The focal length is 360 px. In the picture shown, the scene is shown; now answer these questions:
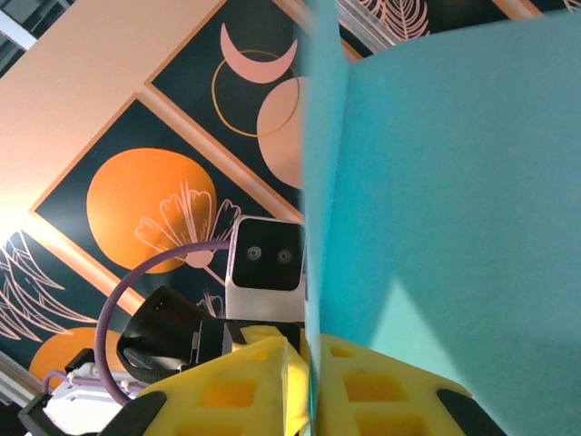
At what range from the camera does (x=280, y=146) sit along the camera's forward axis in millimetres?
769

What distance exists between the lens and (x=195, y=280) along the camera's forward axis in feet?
2.342

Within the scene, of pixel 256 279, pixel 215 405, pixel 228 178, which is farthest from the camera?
pixel 228 178

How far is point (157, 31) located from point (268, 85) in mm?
255

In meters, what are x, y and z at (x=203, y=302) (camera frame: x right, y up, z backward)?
(-0.173, -0.160, -0.716)

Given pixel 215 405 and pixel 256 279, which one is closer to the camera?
pixel 215 405

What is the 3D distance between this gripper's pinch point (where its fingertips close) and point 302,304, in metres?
0.126

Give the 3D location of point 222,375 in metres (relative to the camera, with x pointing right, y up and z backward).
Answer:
(-0.013, -0.031, -0.071)

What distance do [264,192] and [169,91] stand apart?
0.942ft

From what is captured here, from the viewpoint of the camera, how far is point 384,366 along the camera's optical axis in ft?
0.236

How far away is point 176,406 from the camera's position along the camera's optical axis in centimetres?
6.0

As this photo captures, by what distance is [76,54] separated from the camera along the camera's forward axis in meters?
0.730

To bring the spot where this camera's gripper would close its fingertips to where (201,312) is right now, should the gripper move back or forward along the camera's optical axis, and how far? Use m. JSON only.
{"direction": "forward", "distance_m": 0.189}

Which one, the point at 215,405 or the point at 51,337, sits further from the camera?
the point at 51,337

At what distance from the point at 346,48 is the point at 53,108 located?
0.631 meters

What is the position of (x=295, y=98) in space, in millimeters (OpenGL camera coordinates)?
(11, 265, -771)

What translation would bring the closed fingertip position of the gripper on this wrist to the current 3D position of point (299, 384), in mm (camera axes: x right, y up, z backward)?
(1, -21, -29)

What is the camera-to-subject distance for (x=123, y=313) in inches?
24.07

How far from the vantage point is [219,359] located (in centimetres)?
7.7

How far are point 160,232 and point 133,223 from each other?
56mm

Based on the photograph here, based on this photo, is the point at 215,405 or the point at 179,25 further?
the point at 179,25

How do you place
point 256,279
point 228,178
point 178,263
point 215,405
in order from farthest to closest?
point 228,178 > point 178,263 > point 256,279 > point 215,405

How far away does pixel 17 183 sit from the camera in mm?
719

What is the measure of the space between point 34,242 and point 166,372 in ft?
2.097

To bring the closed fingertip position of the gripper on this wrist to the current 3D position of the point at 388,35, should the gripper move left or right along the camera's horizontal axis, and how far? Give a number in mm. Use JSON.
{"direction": "right", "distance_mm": 208}

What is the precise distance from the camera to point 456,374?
161mm

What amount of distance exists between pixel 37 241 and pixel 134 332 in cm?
62.2
